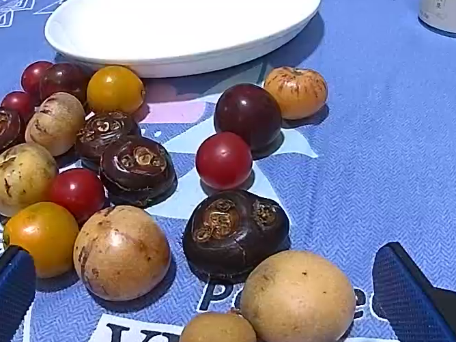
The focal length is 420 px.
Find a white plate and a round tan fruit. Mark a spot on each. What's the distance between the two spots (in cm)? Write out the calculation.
White plate: pixel (209, 13), depth ≈ 40.8 cm
Round tan fruit: pixel (121, 250), depth ≈ 16.4 cm
Gap in the image plane ≈ 16.9 cm
Depth gap = 40.8 − 16.4 = 24.4 cm
Total distance = √(gap in the image plane² + depth gap²) = √(16.9² + 24.4²) = 29.7 cm
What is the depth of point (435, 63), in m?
0.305
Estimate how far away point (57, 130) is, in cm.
24.6
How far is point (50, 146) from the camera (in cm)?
24.9
